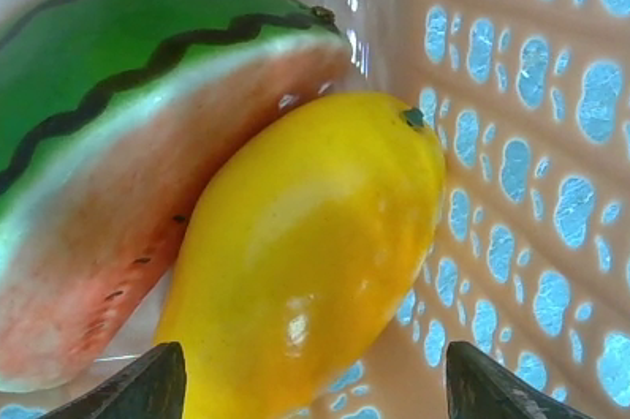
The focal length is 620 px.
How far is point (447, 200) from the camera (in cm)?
17.5
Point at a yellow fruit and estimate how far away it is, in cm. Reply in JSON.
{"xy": [309, 234], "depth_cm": 15.1}
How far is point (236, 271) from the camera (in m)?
0.155
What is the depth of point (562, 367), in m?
0.131
